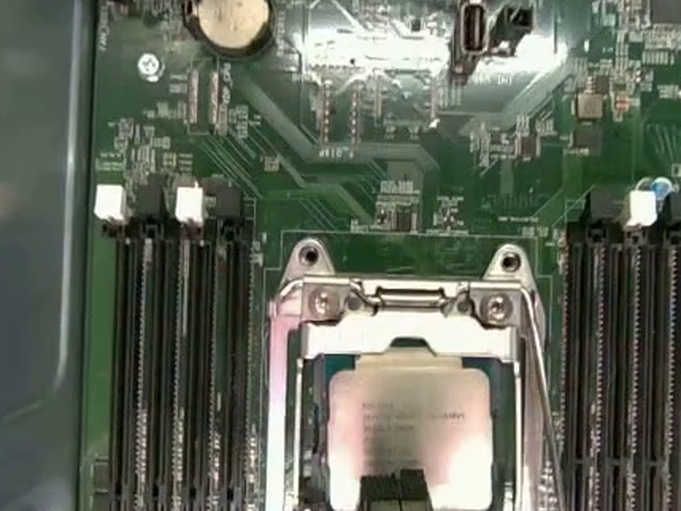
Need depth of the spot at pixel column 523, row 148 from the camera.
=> 6.9 inches
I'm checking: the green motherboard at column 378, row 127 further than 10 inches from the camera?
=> No
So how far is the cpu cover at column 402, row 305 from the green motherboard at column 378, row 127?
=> 2.0 inches
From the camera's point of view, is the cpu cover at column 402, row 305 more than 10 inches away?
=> No
